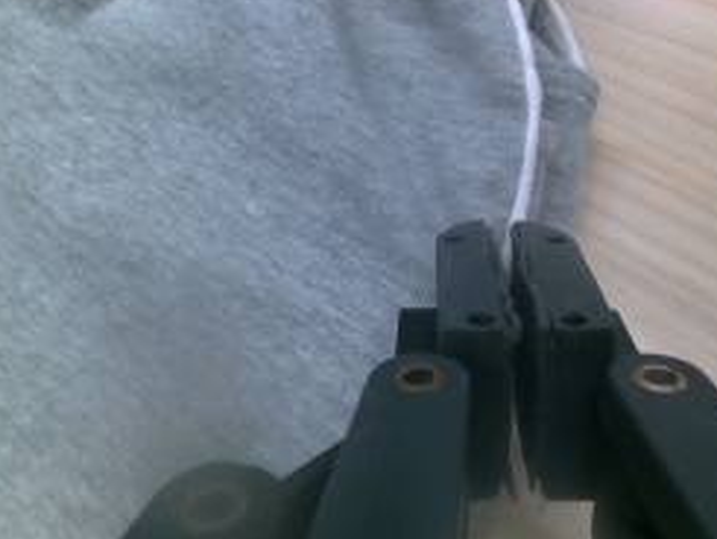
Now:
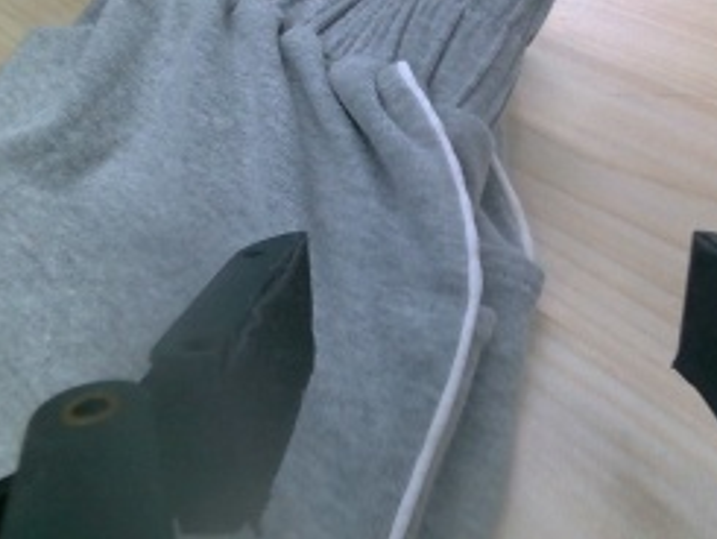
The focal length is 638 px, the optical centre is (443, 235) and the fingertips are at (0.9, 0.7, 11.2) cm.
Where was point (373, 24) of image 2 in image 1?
out of view
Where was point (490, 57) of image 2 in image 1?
out of view
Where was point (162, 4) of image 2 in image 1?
out of view
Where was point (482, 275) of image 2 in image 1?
[539, 85]
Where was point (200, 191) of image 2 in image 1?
[216, 11]
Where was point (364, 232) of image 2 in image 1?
[408, 54]
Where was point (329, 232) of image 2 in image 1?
[363, 56]
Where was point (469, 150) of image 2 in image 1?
out of view
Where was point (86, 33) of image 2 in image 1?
out of view
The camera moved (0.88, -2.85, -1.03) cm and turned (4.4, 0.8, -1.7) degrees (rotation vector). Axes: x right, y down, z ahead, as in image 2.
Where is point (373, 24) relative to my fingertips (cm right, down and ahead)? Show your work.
Match in image 1: out of view, so can't triangulate
Estimated depth ~ 17.5 cm
Right of the camera = (x - centre x) * depth / focal length = (373 - 443) * 17.5 / 638 = -1.9 cm
Down from the camera = (y - centre y) * depth / focal length = (24 - 235) * 17.5 / 638 = -5.8 cm
From the fingertips = (right, down, depth) - fingertips = (-1.9, -5.8, 17.5) - (0.9, 0.7, 11.2) = (-2.8, -6.5, 6.3) cm
Between the fingers? no
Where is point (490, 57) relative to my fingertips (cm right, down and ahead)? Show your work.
Match in image 1: out of view, so can't triangulate
Estimated depth ~ 16.8 cm
Right of the camera = (x - centre x) * depth / focal length = (490 - 443) * 16.8 / 638 = 1.2 cm
Down from the camera = (y - centre y) * depth / focal length = (57 - 235) * 16.8 / 638 = -4.7 cm
From the fingertips = (right, down, depth) - fingertips = (1.2, -4.7, 16.8) - (0.9, 0.7, 11.2) = (0.3, -5.4, 5.6) cm
Between the fingers? no
